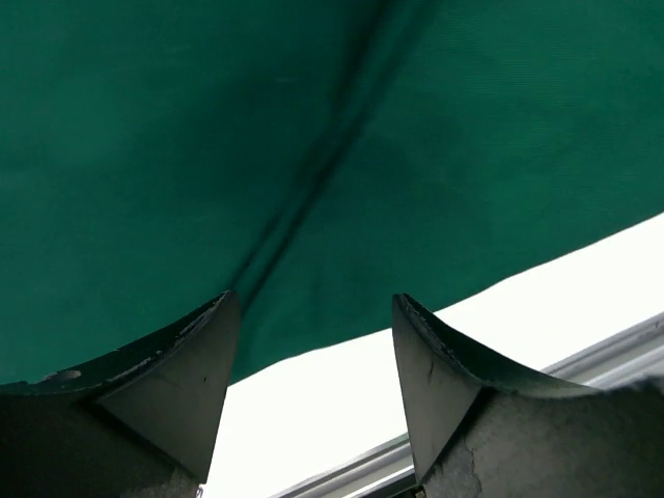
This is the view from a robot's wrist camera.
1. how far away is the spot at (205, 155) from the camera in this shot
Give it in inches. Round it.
7 in
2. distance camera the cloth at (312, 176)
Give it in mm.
193 mm
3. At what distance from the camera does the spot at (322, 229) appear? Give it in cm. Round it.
21 cm
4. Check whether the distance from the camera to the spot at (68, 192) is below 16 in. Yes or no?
yes
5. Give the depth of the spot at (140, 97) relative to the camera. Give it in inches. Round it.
6 in
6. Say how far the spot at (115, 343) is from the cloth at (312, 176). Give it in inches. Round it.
5 in
